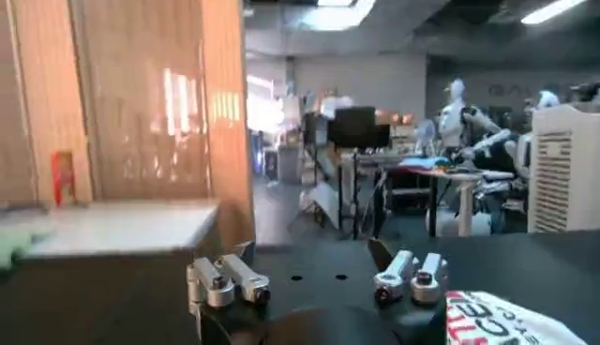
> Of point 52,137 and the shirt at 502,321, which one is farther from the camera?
Point 52,137
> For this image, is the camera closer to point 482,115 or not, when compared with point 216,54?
No
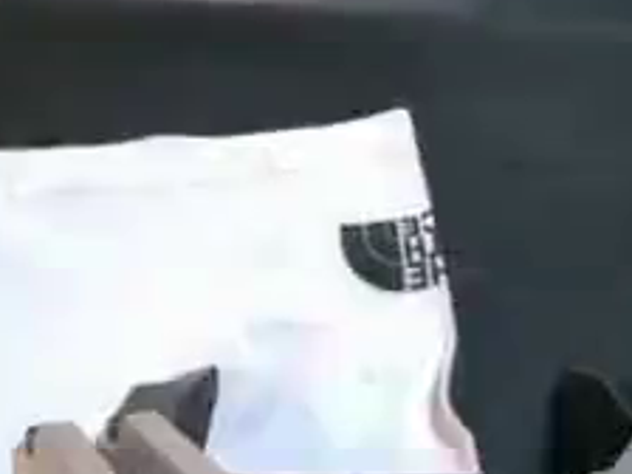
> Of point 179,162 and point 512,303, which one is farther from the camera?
Point 179,162
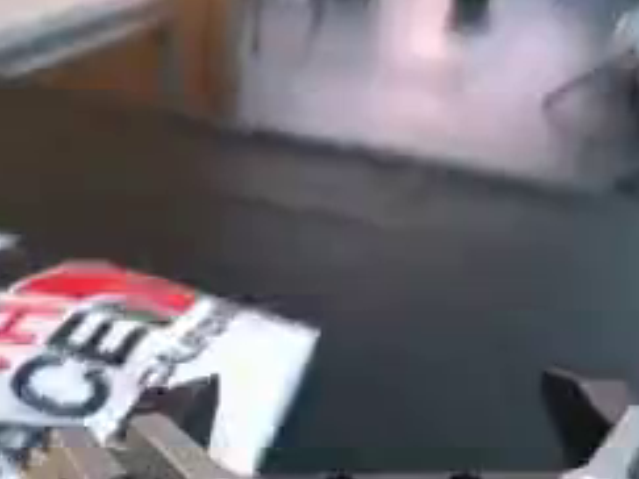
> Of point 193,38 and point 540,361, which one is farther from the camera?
Point 193,38
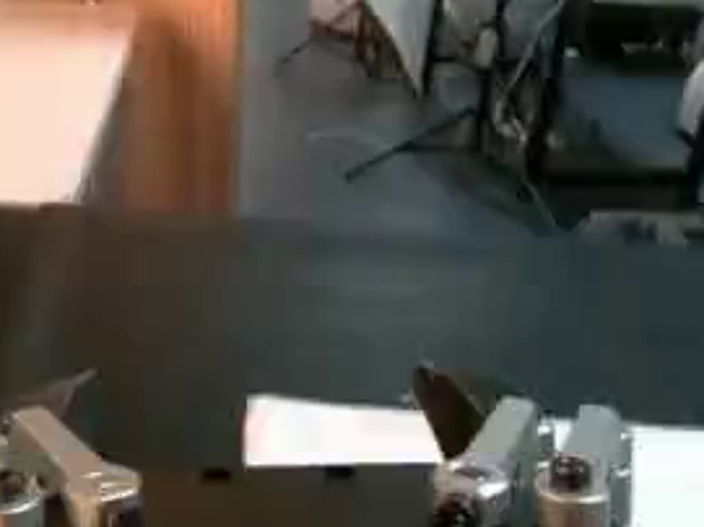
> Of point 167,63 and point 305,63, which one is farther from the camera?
Point 305,63
